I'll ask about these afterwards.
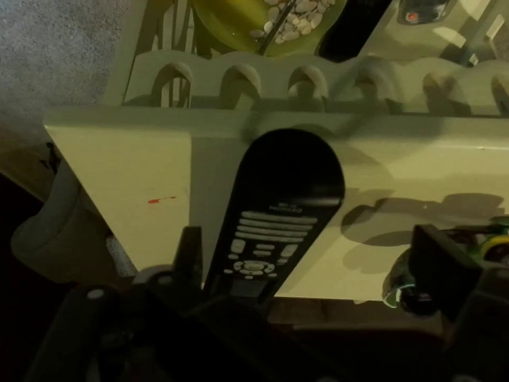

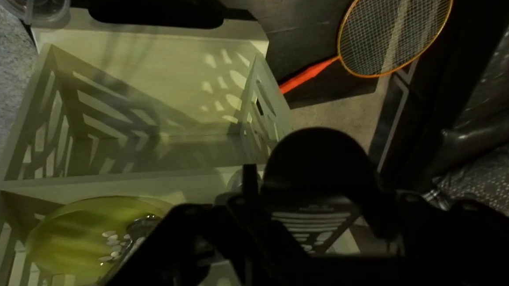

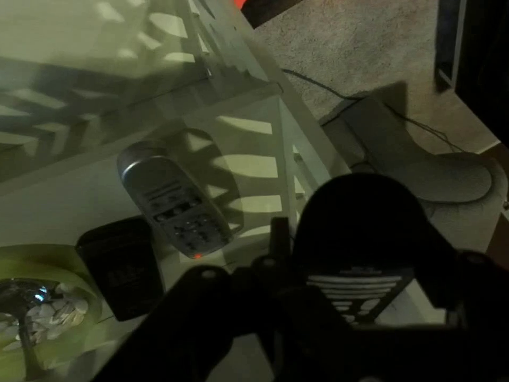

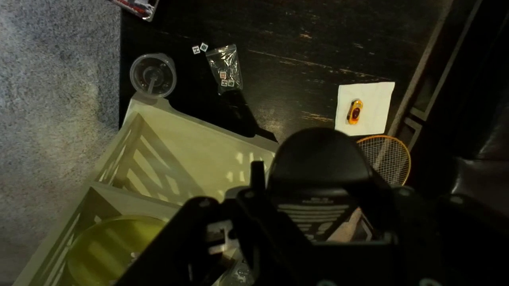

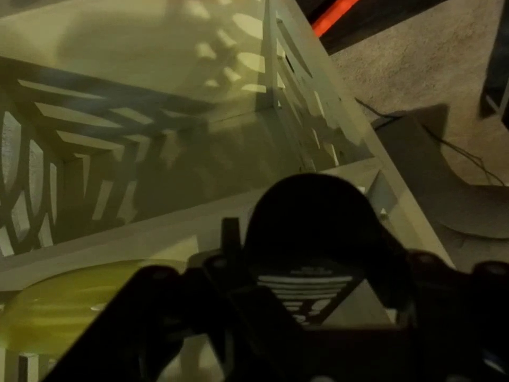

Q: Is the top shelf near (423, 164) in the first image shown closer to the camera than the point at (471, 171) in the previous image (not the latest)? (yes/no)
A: Yes
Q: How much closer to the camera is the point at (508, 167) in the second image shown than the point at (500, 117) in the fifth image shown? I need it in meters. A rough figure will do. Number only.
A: 0.21
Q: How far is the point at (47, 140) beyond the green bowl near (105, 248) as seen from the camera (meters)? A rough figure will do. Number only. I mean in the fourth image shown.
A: 0.73
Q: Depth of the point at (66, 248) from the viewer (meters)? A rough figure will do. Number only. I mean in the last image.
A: 0.30
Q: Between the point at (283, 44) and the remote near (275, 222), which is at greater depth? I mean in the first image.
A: point at (283, 44)
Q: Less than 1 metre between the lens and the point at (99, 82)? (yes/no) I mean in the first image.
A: No
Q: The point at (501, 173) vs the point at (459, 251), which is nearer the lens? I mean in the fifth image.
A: point at (459, 251)
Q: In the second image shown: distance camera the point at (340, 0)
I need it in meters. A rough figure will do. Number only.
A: 0.75
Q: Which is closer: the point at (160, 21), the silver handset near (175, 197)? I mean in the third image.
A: silver handset near (175, 197)
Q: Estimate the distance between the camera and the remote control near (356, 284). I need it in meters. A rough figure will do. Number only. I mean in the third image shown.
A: 0.14
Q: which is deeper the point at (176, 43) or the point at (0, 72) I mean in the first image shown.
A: point at (0, 72)
